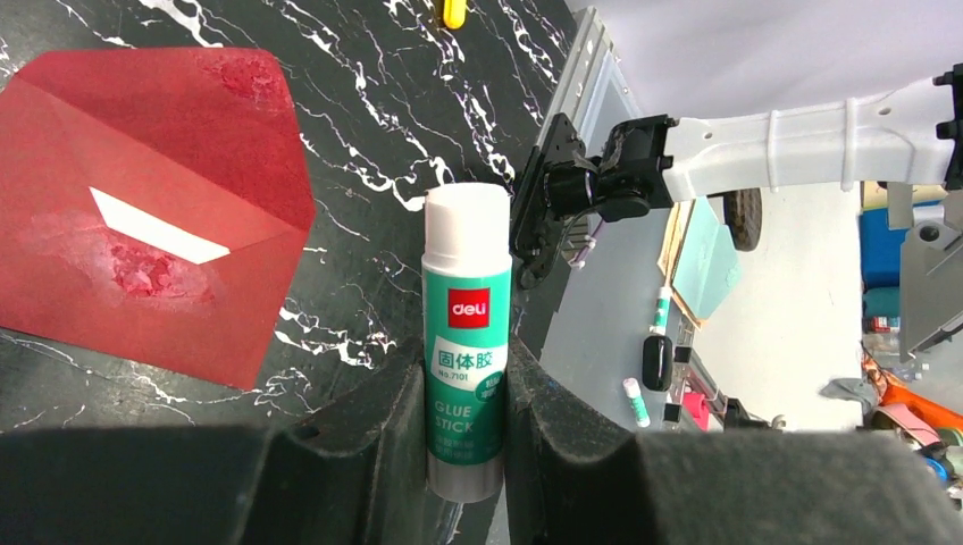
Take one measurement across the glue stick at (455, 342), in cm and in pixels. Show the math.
Actual size: about 1.8 cm
Opposite edges: (425, 342), (507, 342)
Apparent size = 507 - 425 = 82 px
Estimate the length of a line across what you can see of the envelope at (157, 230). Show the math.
Actual size: about 16.7 cm
Opposite edges: (157, 49), (157, 366)
Apparent size = 366 - 49 = 317 px
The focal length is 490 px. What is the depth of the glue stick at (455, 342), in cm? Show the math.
Depth = focal length * actual size / apparent size = 490 * 1.8 / 82 = 10.8 cm
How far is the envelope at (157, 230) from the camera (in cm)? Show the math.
Depth = focal length * actual size / apparent size = 490 * 16.7 / 317 = 25.8 cm
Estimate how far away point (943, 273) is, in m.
0.72
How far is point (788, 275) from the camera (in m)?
2.33
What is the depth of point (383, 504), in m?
0.07
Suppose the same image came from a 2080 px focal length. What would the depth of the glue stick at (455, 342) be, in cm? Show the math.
Depth = focal length * actual size / apparent size = 2080 * 1.8 / 82 = 45.7 cm
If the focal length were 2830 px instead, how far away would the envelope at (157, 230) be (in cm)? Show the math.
Depth = focal length * actual size / apparent size = 2830 * 16.7 / 317 = 149.1 cm
